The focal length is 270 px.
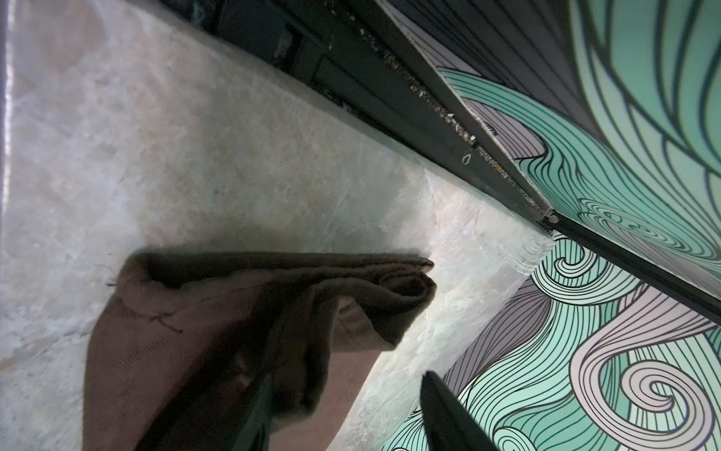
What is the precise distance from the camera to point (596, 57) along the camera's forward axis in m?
0.106

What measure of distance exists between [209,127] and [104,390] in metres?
0.118

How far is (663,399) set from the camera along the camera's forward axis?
0.475m

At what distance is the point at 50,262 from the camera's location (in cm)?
8.2

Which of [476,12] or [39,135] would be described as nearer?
[39,135]

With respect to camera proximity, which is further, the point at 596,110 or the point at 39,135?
the point at 596,110

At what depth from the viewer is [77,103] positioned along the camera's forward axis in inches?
2.68

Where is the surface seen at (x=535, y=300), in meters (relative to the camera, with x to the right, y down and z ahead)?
(0.384, 0.155, 0.607)

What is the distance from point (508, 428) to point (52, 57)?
82.7 centimetres

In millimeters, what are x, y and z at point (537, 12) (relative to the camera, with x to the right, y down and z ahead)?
(63, -72, 101)

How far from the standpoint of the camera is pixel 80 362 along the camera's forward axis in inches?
4.22

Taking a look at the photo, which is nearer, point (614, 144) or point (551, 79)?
point (551, 79)

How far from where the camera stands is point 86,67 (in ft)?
0.216

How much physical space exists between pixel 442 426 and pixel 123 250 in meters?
0.120

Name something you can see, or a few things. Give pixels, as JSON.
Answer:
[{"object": "rumpled leg hems", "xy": [240, 315]}]

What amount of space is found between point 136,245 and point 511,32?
0.172m

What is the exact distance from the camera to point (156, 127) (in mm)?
81

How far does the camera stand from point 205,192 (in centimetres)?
10.0
